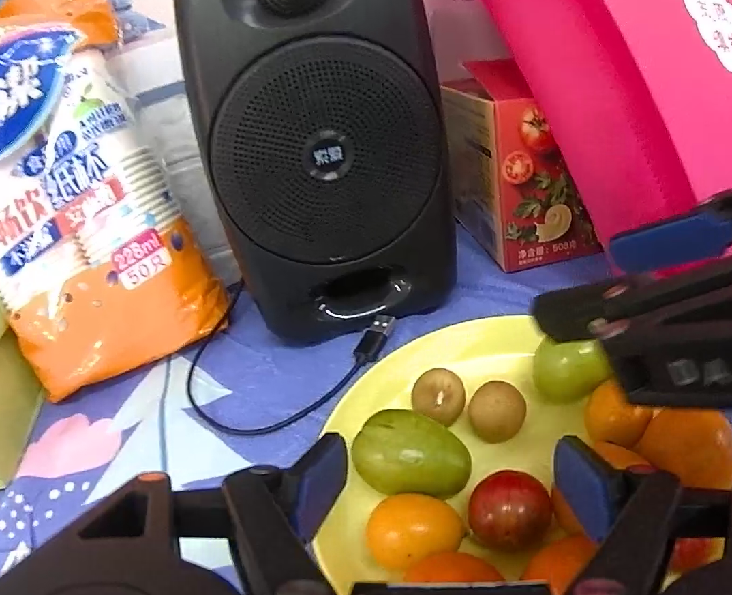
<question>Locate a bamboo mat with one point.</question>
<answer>I can't answer that: there isn't a bamboo mat in the photo.</answer>
<question>Where along the depth axis is the pink bag at (690,21), counting from the camera?</question>
<answer>~0.198 m</answer>
<question>Checking: how far is the yellow plate at (484,342) from my camera right now?</question>
<answer>~0.251 m</answer>
<question>So how far away from us is the black speaker at (320,129) in this picture?</question>
<answer>~0.235 m</answer>
